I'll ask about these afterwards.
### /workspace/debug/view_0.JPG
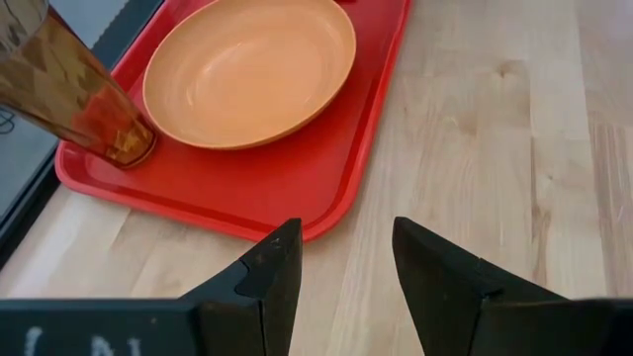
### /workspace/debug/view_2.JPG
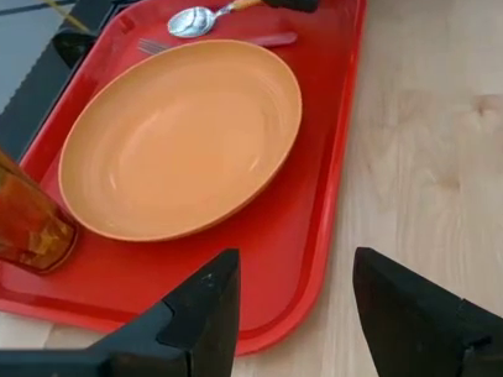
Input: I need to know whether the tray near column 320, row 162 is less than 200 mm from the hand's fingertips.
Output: No.
